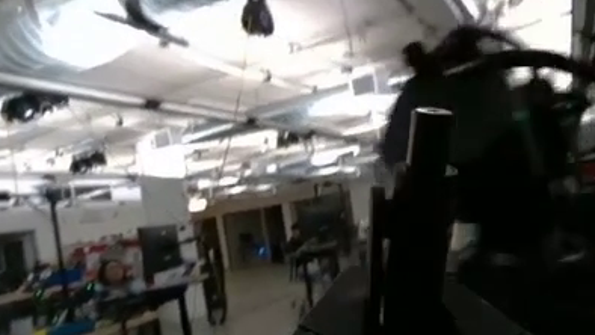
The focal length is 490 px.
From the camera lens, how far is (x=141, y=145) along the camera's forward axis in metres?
5.887

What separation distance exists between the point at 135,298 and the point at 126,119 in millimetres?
2402

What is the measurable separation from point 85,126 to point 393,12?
3601 mm

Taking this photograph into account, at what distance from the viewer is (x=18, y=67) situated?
368.4cm

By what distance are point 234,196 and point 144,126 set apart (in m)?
1.279

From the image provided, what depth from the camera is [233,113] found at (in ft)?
17.699

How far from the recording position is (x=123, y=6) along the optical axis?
320.2cm

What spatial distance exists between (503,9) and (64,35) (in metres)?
3.503

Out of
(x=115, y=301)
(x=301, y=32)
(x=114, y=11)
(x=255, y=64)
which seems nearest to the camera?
(x=114, y=11)

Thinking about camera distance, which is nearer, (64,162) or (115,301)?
(115,301)

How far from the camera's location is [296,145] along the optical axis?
19.493 feet

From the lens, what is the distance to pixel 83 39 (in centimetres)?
346.7

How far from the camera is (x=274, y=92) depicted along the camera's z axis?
558.2 centimetres

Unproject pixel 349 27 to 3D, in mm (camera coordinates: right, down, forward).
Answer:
(498, -1293, 4645)

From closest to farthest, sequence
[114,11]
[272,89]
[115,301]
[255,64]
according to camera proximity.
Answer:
[114,11] < [115,301] < [255,64] < [272,89]

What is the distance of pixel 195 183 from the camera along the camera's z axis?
5.863 metres

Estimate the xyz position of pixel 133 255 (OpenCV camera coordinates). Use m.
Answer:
(-1.337, 0.738, 4.199)

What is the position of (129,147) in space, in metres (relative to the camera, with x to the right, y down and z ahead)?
(-1.886, -0.216, 5.896)

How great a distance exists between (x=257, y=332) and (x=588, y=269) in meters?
5.216

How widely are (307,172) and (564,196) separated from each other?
5.704 meters

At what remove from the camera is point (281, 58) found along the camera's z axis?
5.064 m

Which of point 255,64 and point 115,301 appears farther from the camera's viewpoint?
point 255,64
